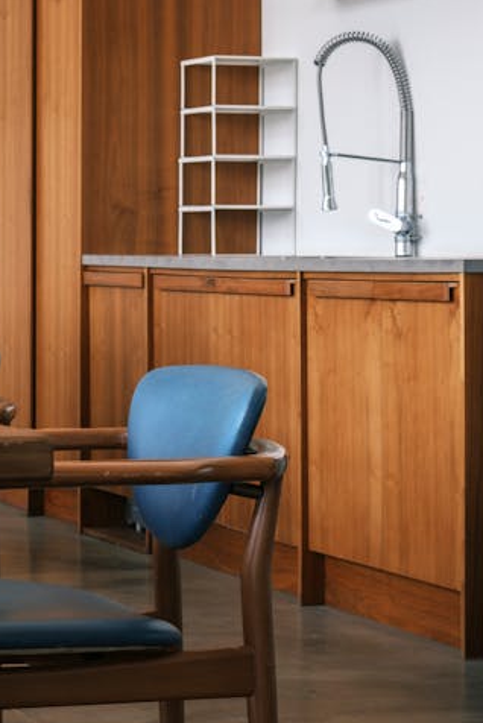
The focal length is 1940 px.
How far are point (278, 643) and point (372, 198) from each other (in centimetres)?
196

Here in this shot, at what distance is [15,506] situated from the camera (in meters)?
7.78

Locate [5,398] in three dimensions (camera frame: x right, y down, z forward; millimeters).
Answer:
(-952, 151, 7819)

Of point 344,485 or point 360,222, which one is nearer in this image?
point 344,485

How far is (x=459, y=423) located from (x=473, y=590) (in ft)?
1.31

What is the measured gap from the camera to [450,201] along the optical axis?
5.91m

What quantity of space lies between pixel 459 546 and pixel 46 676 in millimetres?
2320

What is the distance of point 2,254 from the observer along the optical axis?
7877 mm

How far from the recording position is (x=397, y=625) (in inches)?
202

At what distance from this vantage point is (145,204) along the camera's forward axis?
7.08 metres

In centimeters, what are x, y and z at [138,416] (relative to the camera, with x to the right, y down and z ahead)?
(-16, 9, 306)

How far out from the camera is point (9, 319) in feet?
25.5

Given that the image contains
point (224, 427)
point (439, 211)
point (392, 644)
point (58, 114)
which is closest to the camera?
point (224, 427)

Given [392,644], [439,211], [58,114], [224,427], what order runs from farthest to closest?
[58,114] > [439,211] > [392,644] > [224,427]

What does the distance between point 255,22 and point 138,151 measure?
0.66 metres

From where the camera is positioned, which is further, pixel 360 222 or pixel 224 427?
pixel 360 222

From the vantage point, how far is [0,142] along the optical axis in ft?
25.9

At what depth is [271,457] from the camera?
2.66 metres

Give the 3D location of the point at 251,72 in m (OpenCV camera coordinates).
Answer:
(0.04, -1.06, 7.10)

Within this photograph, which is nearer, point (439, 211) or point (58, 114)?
point (439, 211)

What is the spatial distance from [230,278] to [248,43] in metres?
1.59

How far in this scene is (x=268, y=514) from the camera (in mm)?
2679

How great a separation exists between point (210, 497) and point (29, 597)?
32 centimetres
